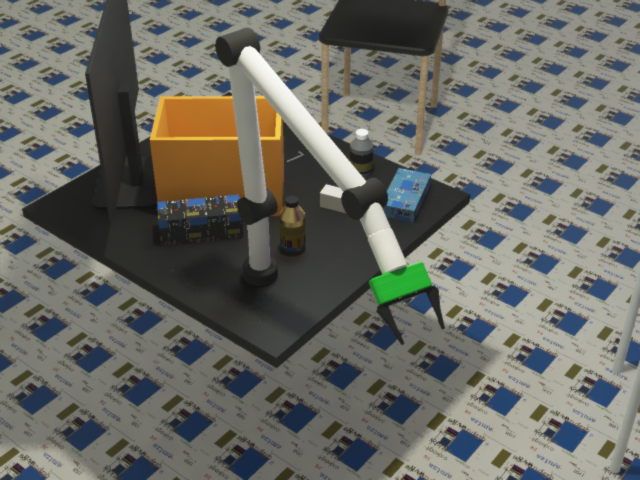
Q: Let me know how far beyond the box at <406, 194> the surface at <206, 93> sits along the viewing direction. Reply in plain English.
A: It's 1.83 m farther away.
Q: Of the two, the surface at <134, 184> and the surface at <297, 126>, which is closest to the camera? Reply in plain English.
A: That would be the surface at <297, 126>.
Q: How far off is the bottle at <362, 153> from the box at <406, 194>? Reply in plain English.
A: Somewhere around 0.16 m.
Q: Need depth of the monitor at <117, 116> from the camera. Reply in plain English.
A: Depth: 2.28 m.
